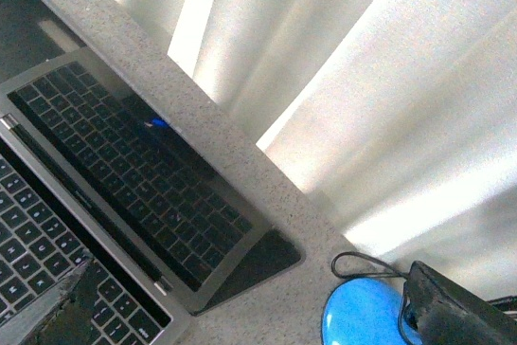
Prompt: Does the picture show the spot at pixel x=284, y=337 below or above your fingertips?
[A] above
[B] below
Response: [B]

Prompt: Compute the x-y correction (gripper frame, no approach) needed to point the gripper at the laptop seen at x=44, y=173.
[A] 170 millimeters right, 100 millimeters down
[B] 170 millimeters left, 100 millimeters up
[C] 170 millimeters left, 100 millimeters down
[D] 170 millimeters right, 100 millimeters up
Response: [C]

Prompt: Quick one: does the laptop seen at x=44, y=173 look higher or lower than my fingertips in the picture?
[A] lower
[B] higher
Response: [B]

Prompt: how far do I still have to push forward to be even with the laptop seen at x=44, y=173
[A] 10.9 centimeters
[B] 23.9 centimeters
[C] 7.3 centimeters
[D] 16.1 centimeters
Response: [B]

